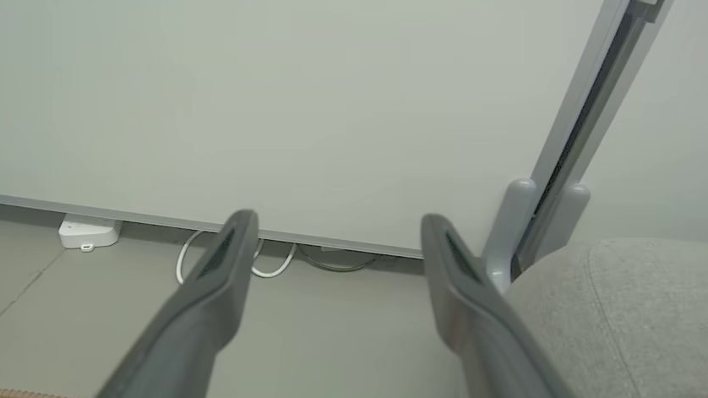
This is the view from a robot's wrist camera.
Could you estimate how far the pale partition panel at (228, 54) is from the camera? Give it in cm. Round it. Write numbers in words. Answer: Fifty-two centimetres
Let me know whether the grey seat at (649, 324) is farther from the camera than 10 centimetres. Answer: Yep
depth of the spot at (26, 247)
Give it in cm. Round it. Write numbers in words. Answer: Sixty-nine centimetres
Measure the straight-line distance from the pale partition panel at (228, 54) to the spot at (78, 242). Give it in cm. Round it. Write numbers in words. Answer: Forty-six centimetres
Please tell me the depth of the spot at (598, 160) as seen from the camera. Give it in cm. Round it. Write numbers in words. Answer: Fifty-seven centimetres
